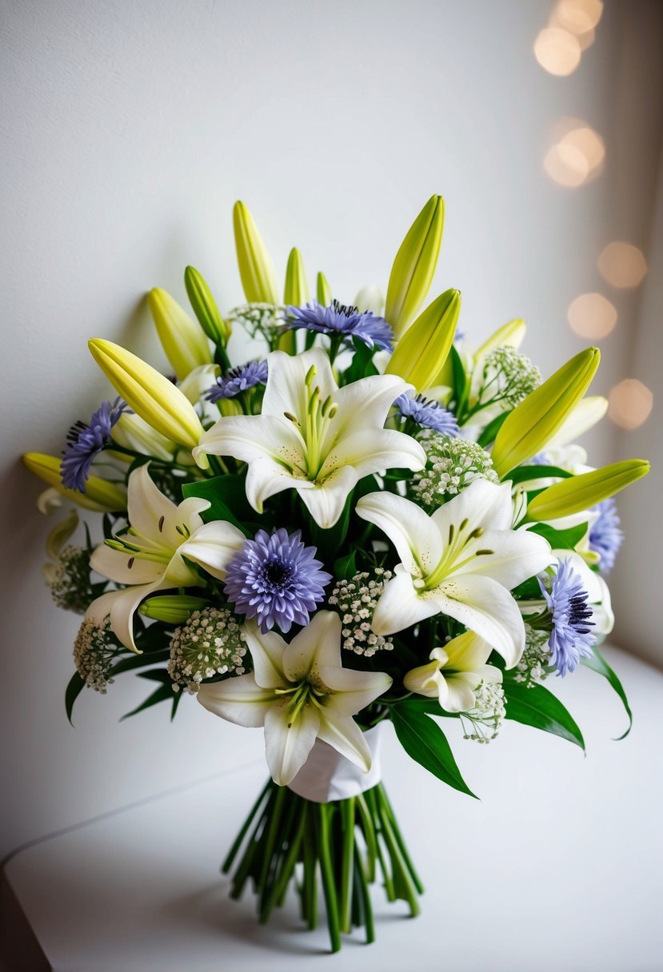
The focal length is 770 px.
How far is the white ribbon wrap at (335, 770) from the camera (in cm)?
72.4
